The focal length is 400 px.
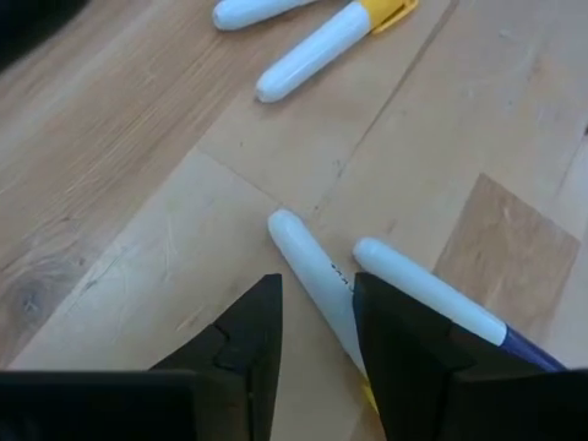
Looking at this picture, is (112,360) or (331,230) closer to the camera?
(112,360)

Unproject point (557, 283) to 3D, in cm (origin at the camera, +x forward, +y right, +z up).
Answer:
(14.1, 9.4, -2.2)

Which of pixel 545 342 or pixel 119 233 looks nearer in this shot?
pixel 119 233

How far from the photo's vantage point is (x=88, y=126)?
0.118m

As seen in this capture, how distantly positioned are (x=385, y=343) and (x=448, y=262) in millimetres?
61

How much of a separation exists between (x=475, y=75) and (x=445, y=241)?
2.88 inches

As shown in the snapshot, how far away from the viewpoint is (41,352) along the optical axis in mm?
99

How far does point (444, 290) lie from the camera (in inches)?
4.70

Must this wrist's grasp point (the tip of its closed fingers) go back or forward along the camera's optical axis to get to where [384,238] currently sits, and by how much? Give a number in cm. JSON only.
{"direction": "forward", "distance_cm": 2.1}

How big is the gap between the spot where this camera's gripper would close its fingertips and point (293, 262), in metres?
0.014

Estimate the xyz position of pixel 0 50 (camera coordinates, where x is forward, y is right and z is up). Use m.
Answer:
(0.118, -0.090, 0.052)

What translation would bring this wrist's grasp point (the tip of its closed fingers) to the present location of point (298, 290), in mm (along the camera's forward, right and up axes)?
(10, -6, -1)

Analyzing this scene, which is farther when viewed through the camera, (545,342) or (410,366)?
(545,342)

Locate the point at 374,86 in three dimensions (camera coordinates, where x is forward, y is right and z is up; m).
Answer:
(0.147, 0.030, 0.049)

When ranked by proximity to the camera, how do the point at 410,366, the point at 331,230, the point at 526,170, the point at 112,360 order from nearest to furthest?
the point at 410,366
the point at 112,360
the point at 331,230
the point at 526,170

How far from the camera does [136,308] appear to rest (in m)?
0.107

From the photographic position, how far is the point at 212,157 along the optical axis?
125 mm

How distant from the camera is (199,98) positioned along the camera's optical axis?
0.424 ft

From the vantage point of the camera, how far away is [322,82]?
142 millimetres

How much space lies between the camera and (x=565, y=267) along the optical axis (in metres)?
0.144

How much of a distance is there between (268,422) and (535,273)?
11.0 cm

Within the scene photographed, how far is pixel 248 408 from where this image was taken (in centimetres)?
5.7

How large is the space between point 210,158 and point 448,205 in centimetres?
8.3

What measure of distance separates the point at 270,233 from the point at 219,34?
7.3cm

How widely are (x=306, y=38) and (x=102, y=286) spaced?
0.337 ft

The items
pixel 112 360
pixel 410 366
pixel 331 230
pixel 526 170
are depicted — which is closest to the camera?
pixel 410 366

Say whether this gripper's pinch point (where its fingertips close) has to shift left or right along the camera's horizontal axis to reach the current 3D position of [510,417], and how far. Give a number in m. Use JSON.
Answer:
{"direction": "right", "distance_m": 0.017}
